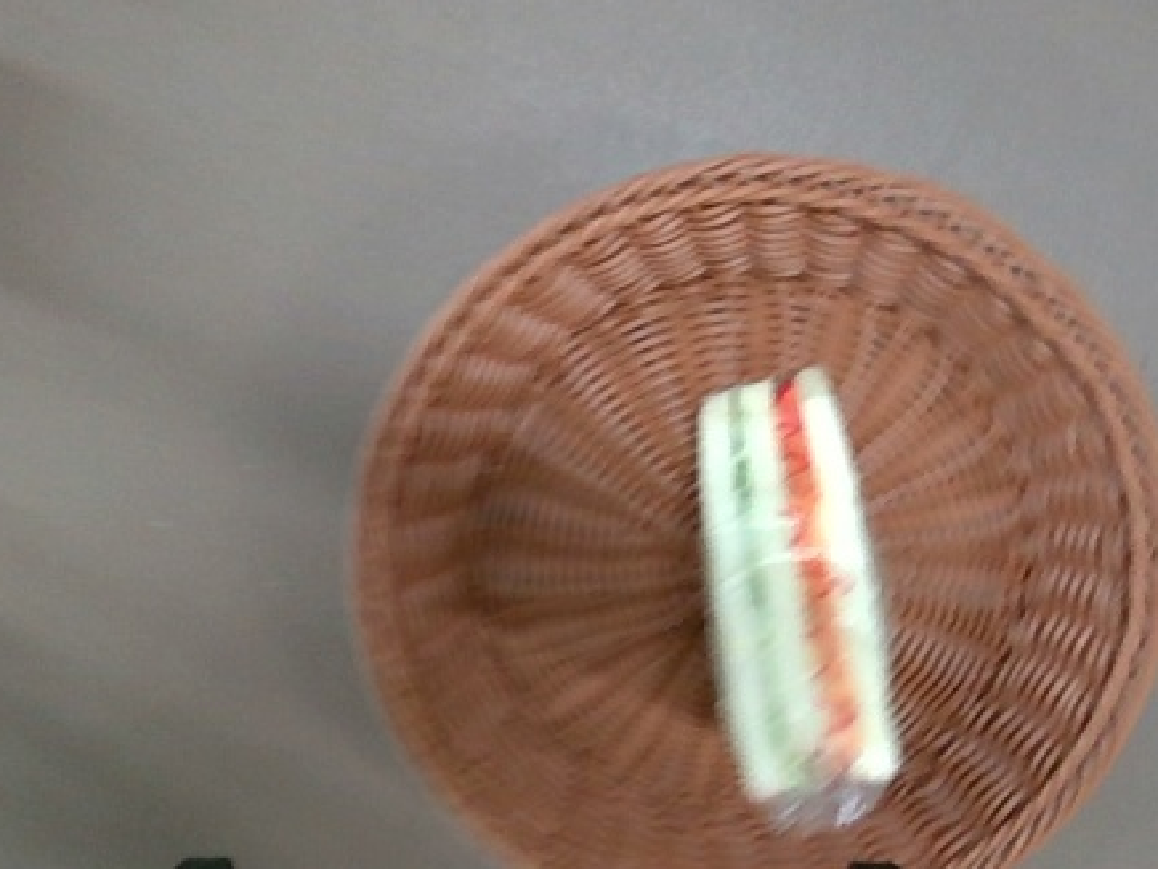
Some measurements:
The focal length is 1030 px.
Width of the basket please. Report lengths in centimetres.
28.8 cm
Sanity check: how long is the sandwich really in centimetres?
15.6 cm
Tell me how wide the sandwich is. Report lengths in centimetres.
5.5 cm
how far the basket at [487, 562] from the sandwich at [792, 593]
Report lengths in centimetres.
14.1 cm
